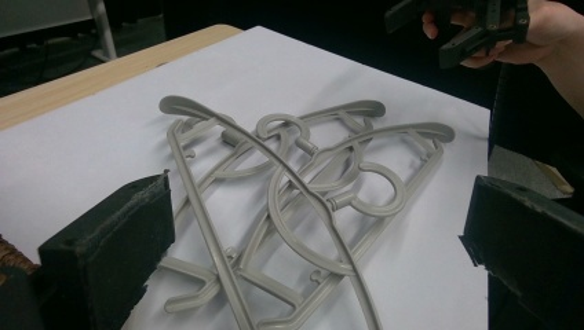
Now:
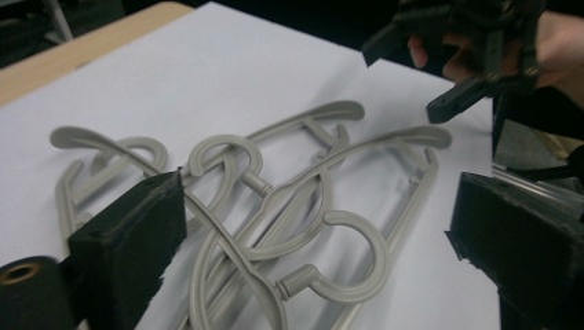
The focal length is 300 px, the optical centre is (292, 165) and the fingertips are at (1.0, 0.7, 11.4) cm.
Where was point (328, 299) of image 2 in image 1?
[364, 213]
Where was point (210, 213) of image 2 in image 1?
[279, 155]
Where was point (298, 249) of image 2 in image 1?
[340, 188]
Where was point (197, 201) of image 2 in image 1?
[267, 150]
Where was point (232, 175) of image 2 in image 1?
[286, 142]
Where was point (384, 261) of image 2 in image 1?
[405, 193]
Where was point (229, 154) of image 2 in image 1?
[283, 129]
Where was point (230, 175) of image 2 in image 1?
[285, 142]
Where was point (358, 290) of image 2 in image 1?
[386, 208]
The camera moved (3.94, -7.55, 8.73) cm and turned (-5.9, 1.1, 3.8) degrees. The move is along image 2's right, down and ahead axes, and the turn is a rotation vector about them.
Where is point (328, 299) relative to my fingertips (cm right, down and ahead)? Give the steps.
Same point in image 1: (364, 213)
Lens distortion: small
Corrected for the turn = (364, 213) rotated by (5.9, -1.1, -3.8) degrees = (359, 177)
Parallax in y = 177 - 299 = -122 px
Pixels from centre = 177 - 165 = 12 px
Depth = (focal length * move down - pixels from centre * move ahead) / parallax = (300 * (-7.55) - 12 * 8.73) / (-122) = (-2265 - 104.76) / (-122) = -2369.76 / (-122) = 19.4 cm
Right of the camera = (x - centre x) * depth / focal length = (328 - 292) * 19.4 / 300 = 2.3 cm
Down from the camera = (y - centre y) * depth / focal length = (299 - 165) * 19.4 / 300 = 8.7 cm
Offset = (right, down, depth) - fingertips = (2.3, 8.7, 19.4) - (1.0, 0.7, 11.4) = (1.3, 8.0, 8.0) cm
Between the fingers? no
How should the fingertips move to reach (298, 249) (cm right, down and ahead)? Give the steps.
Same point in image 1: (340, 188)
Lens distortion: small
Corrected for the turn = (340, 188) rotated by (5.9, -1.1, -3.8) degrees = (334, 154)
Parallax in y = 154 - 249 = -95 px
Pixels from centre = 154 - 165 = -11 px
Depth = (focal length * move down - pixels from centre * move ahead) / parallax = (300 * (-7.55) - (-11) * 8.73) / (-95) = (-2265 - (-96.03)) / (-95) = -2168.97 / (-95) = 22.8 cm
Right of the camera = (x - centre x) * depth / focal length = (298 - 292) * 22.8 / 300 = 0.5 cm
Down from the camera = (y - centre y) * depth / focal length = (249 - 165) * 22.8 / 300 = 6.4 cm
Offset = (right, down, depth) - fingertips = (0.5, 6.4, 22.8) - (1.0, 0.7, 11.4) = (-0.5, 5.7, 11.4) cm
Between the fingers? no
